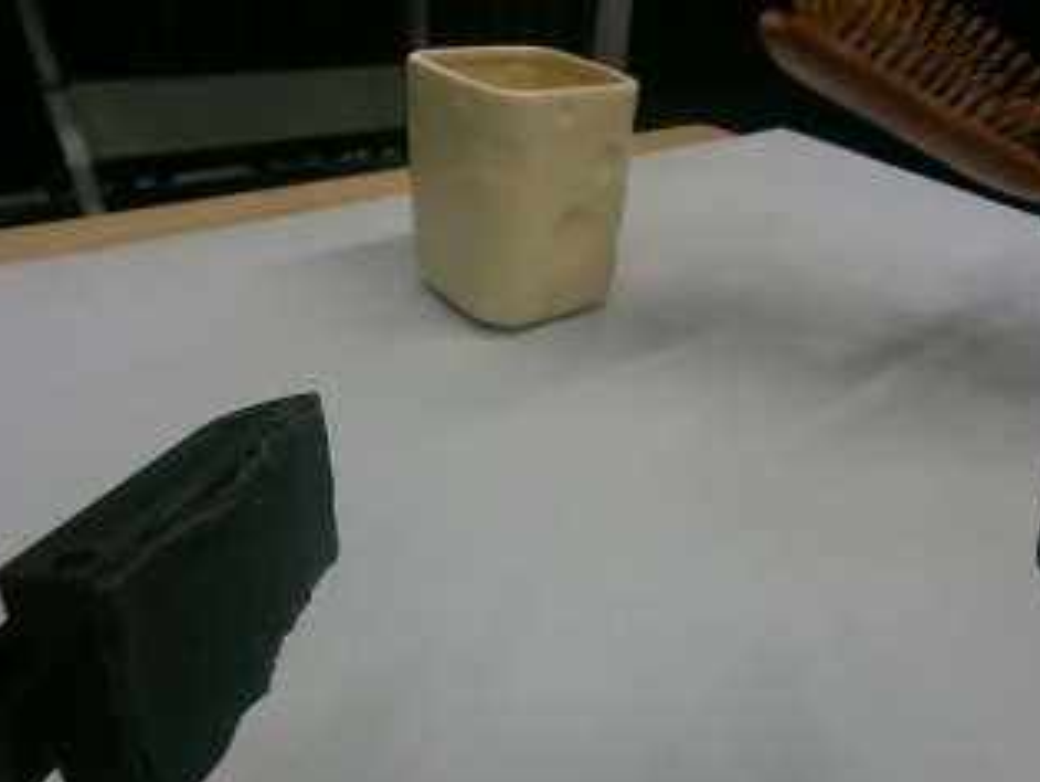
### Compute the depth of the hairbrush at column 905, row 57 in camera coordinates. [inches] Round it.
about 11 inches

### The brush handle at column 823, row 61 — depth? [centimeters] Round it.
about 27 centimeters

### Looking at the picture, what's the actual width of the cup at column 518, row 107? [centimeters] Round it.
about 10 centimeters

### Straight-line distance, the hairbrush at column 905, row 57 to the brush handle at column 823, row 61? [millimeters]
about 38 millimeters

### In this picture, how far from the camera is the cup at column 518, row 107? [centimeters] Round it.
about 28 centimeters

